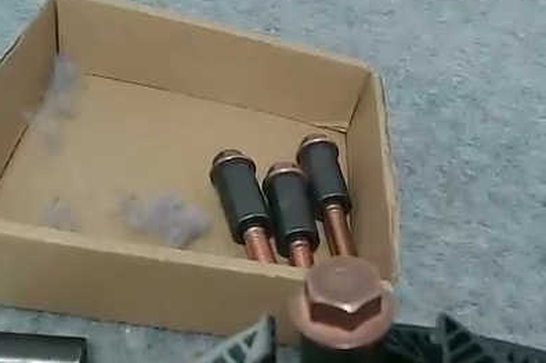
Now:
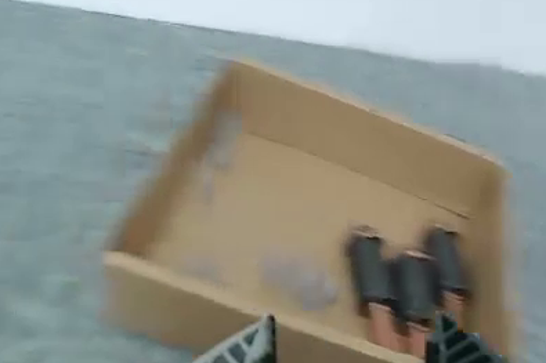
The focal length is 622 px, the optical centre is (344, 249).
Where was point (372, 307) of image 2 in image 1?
[244, 231]
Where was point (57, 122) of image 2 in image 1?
out of view
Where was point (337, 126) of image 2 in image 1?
[186, 52]
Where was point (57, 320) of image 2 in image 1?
out of view
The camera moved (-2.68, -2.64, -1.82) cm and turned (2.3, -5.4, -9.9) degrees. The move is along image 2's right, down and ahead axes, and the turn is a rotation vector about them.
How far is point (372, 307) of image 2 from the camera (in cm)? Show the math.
Same point in image 1: (244, 231)
Lens distortion: small
Corrected for the turn = (244, 231) rotated by (-2.3, 5.4, 9.9) degrees = (306, 244)
Shift in x = 306 - 372 = -66 px
Pixels from centre = 306 - 344 = -38 px
Depth = (focal length * move right - pixels from centre * move ahead) / shift = (622 * (-2.68) - (-38) * (-1.82)) / (-66) = (-1666.96 - 69.16) / (-66) = -1736.12 / (-66) = 26.3 cm
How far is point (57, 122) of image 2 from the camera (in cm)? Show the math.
Same point in image 1: out of view, so can't triangulate
Estimated depth ~ 29.4 cm
